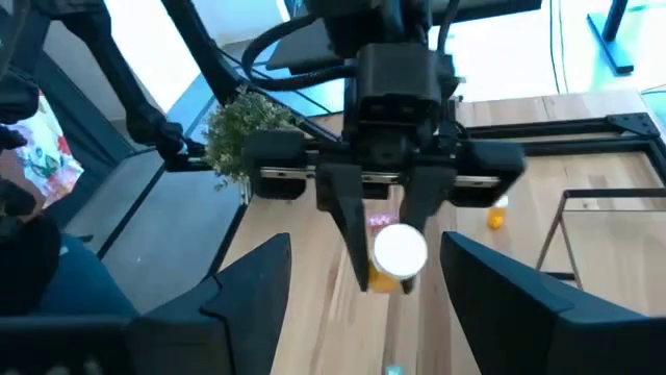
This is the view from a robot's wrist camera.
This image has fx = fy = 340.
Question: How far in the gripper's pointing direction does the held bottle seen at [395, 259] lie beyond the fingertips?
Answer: It's 3.9 centimeters.

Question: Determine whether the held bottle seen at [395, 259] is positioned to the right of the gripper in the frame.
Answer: yes

